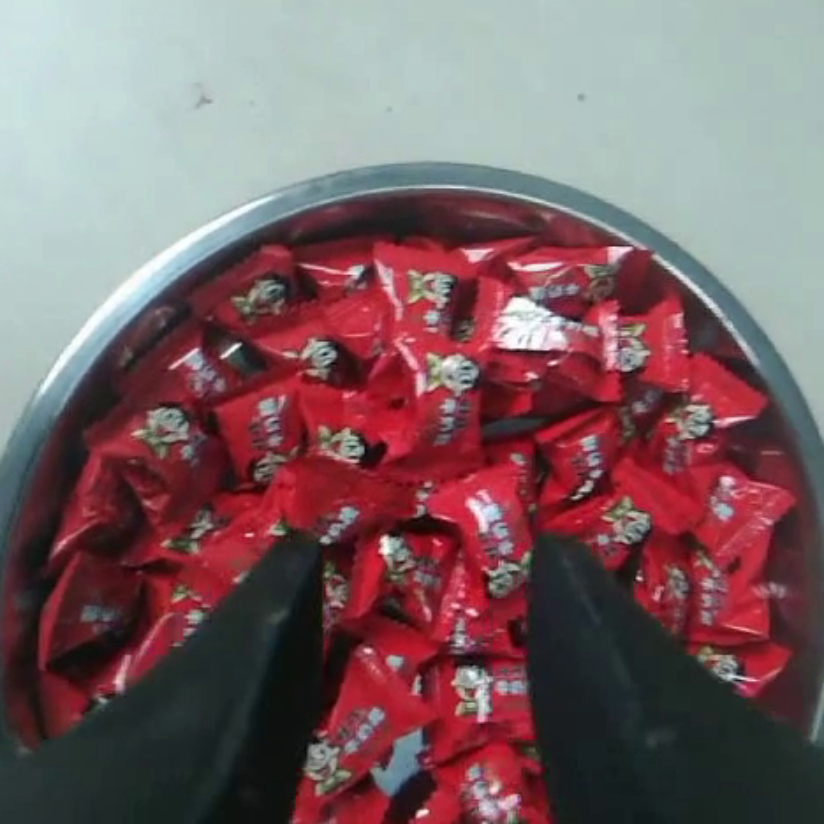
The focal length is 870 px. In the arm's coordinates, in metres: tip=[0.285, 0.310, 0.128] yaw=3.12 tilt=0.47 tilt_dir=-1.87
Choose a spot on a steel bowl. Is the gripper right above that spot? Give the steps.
Steel bowl: at (465, 203)
Where the gripper would land: (365, 527)
Offset right in the picture ≈ 0.027 m
Offset up in the picture ≈ 0.092 m
Picture right, in the arm's axes = (cos(yaw), sin(yaw)) = (cos(3.12), sin(3.12)) = (-1.000, 0.022)
Picture up, in the arm's axes = (-sin(yaw), cos(yaw)) = (-0.022, -1.000)
Move = offset right * picture right + offset up * picture up = 0.027 * (-1.000, 0.022) + 0.092 * (-0.022, -1.000) = (-0.029, -0.091) m
Goal = tip + move = (0.285, 0.310) + (-0.029, -0.091) = (0.256, 0.219) m
Length of the move = sqrt((-0.029)^2 + (-0.091)^2) = 0.096 m
Lined up (within 0.02 m)? 0.096 >= 0.02, so no
